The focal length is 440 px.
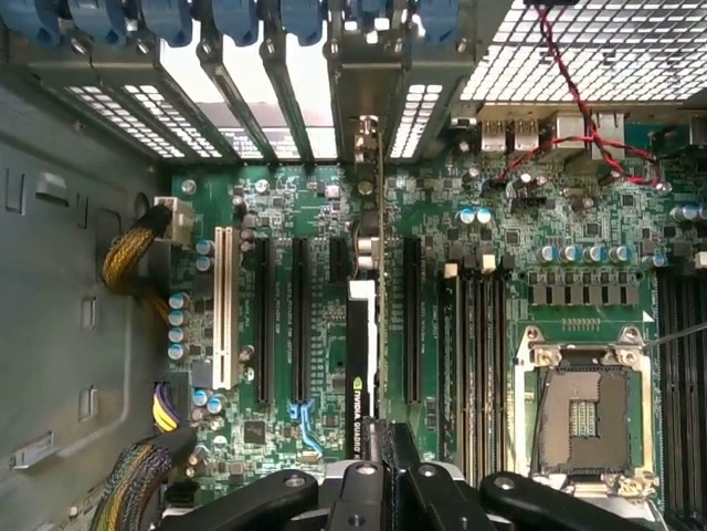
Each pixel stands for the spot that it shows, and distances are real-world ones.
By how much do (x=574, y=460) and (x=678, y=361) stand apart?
8.1 cm

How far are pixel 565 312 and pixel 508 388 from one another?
53mm

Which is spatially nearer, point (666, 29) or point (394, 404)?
point (666, 29)

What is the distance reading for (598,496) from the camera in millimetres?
233

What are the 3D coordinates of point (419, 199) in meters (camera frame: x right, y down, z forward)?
(0.038, -0.040, 0.247)

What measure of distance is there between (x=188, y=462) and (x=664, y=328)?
27.5 centimetres

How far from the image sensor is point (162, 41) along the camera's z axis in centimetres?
13.8

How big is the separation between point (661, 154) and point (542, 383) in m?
0.147

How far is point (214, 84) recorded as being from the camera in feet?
0.501

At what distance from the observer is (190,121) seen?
0.186 m

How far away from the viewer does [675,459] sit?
23.9cm

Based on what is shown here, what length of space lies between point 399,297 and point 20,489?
0.179m

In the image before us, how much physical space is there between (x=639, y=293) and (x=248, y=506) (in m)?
0.242

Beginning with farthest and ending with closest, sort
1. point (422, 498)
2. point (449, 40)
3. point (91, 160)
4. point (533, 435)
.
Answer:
point (533, 435) > point (91, 160) > point (449, 40) > point (422, 498)

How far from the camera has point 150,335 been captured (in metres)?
0.233

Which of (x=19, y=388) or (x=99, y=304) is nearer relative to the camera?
(x=19, y=388)

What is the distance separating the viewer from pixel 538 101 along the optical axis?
8.45 inches

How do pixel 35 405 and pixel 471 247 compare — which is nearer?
pixel 35 405

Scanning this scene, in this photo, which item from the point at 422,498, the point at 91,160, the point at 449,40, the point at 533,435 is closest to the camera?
the point at 422,498

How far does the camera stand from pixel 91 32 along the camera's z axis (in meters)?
0.129

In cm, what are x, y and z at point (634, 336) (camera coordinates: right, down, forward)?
(15.9, 3.7, 24.2)

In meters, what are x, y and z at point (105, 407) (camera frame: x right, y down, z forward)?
(-0.112, 0.062, 0.195)

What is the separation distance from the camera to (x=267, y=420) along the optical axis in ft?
0.786
